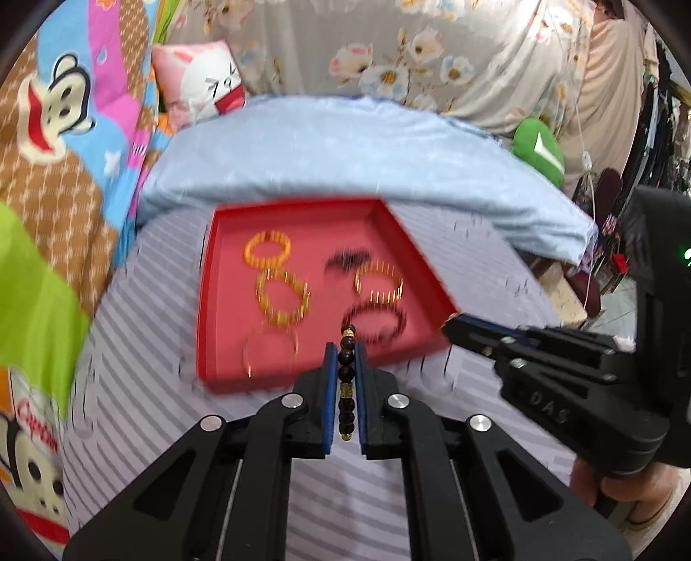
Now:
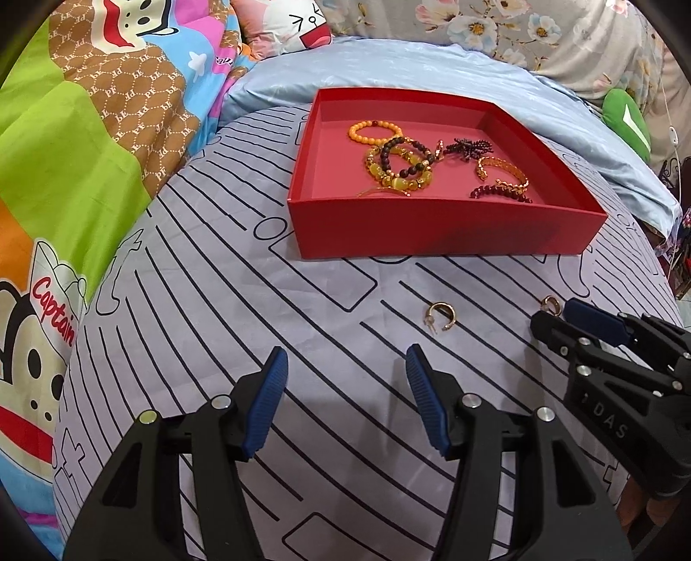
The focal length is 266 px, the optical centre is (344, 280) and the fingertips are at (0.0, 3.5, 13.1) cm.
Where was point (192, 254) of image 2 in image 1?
[136, 390]
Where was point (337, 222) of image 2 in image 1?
[232, 380]
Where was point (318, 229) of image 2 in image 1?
[223, 380]
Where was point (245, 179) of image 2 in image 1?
[163, 306]
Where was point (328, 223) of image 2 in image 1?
[226, 381]
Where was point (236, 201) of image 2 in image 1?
[159, 334]
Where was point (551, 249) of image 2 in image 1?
[412, 358]
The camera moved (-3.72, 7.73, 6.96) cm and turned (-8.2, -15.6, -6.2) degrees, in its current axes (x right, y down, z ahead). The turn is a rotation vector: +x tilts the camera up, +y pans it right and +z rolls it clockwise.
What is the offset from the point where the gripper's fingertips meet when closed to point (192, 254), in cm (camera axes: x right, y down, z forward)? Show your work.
Match in image 1: (136, 390)
Lens distortion: too large to triangulate
Depth by eye ≈ 18.2 cm
Right of the camera ≈ -11.9 cm
Down from the camera ≈ -2.0 cm
Offset = (right, down, depth) − fingertips = (-11.9, -2.0, 18.2) − (0.0, 3.5, 13.1) = (-11.9, -5.5, 5.1) cm
Between the fingers? no
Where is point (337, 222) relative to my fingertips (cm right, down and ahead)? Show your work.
Match in image 1: (232, 380)
Lens distortion: too large to triangulate
Depth by eye ≈ 14.5 cm
Right of the camera = (x − centre x) × depth / focal length = (337 − 344) × 14.5 / 266 = -0.4 cm
Down from the camera = (y − centre y) × depth / focal length = (222 − 280) × 14.5 / 266 = -3.2 cm
Offset = (right, down, depth) − fingertips = (-0.4, -3.2, 14.5) − (0.0, 3.5, 13.1) = (-0.4, -6.7, 1.4) cm
Between the fingers? no
